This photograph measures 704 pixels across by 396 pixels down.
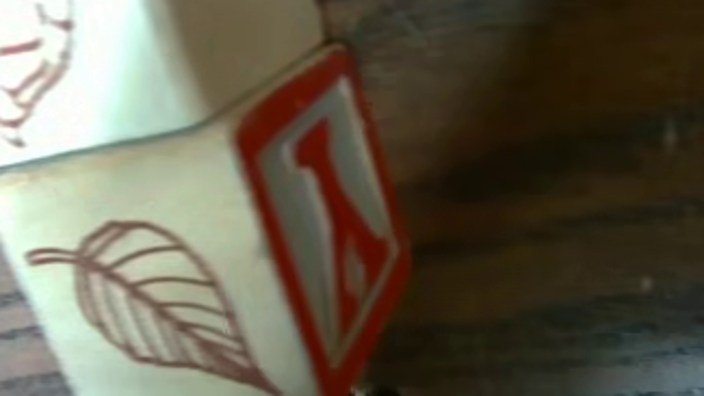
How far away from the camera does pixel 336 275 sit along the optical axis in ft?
0.245

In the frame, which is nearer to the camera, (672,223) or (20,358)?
(672,223)

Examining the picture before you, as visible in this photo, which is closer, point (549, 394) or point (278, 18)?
point (278, 18)

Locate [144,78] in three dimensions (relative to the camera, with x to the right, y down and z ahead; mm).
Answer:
(-18, -10, 59)

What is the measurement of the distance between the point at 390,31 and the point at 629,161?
0.030m

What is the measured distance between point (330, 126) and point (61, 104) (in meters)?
0.028

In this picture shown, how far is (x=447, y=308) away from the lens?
9.3 centimetres

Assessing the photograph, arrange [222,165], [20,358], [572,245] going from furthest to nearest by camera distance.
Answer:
[20,358]
[572,245]
[222,165]

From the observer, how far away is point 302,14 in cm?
7.7

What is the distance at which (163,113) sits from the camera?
0.199 feet

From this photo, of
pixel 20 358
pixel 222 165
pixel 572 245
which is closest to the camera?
pixel 222 165

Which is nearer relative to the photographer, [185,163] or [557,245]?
[185,163]

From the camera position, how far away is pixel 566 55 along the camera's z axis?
74 millimetres

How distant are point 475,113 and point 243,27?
1.14 inches

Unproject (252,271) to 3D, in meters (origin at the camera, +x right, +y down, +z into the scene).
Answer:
(-0.009, 0.007, 0.066)

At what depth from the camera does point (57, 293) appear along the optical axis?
0.073 metres

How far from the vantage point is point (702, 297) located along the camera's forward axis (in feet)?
0.266

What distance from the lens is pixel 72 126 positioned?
0.208ft

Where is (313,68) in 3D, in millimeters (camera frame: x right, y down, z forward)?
(-4, -14, 75)

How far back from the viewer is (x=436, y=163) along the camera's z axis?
0.085 m

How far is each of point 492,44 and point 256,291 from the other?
0.037 m
